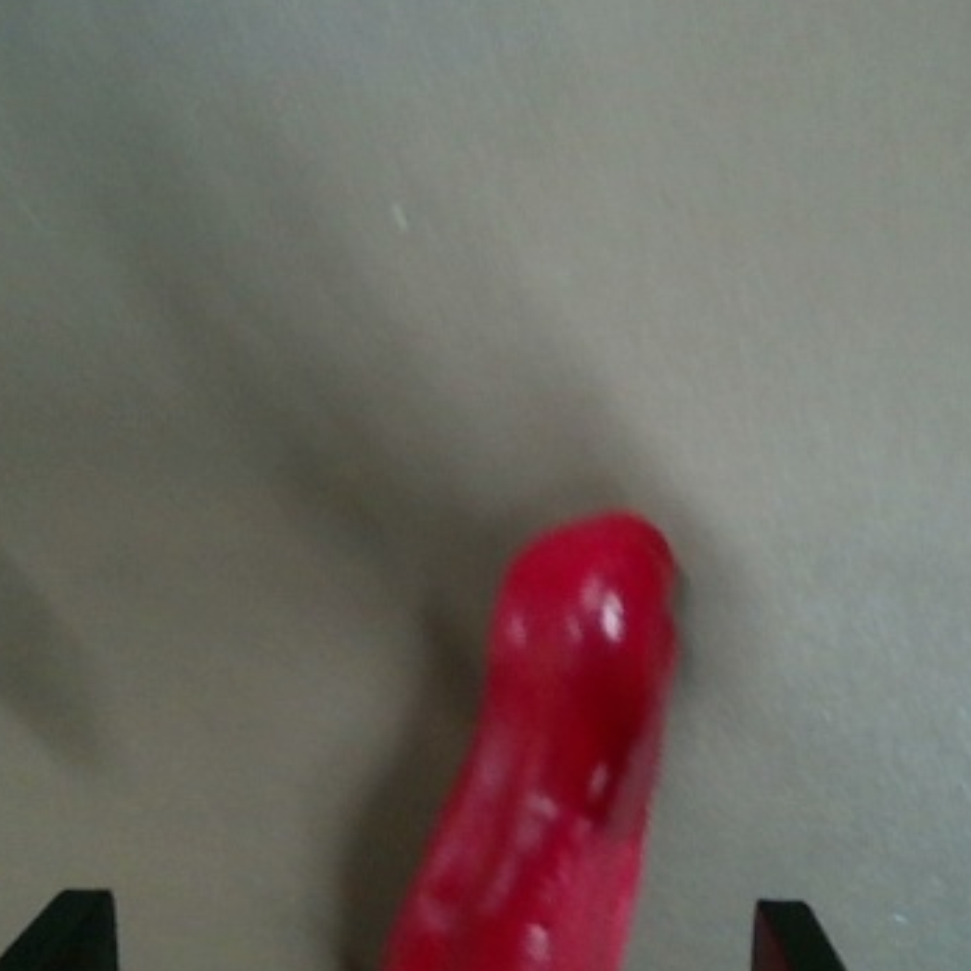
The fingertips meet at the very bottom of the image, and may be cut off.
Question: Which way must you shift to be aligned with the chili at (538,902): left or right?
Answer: I'd say right.

